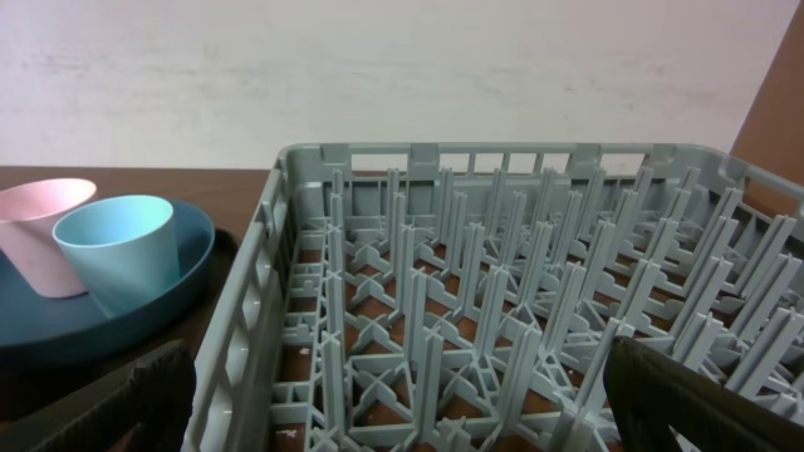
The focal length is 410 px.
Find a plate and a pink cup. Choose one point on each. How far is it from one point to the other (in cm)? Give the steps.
Plate: pixel (48, 325), depth: about 31.8 cm
Pink cup: pixel (38, 201), depth: about 34.1 cm
Offset in the image plane: about 10.3 cm
Depth offset = 34.1 - 31.8 = 2.3 cm
Straight-line distance = sqrt(offset in the image plane^2 + depth offset^2) = sqrt(10.3^2 + 2.3^2) = 10.6 cm
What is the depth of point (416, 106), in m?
0.575
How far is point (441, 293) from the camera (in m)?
0.354
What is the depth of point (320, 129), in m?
0.587
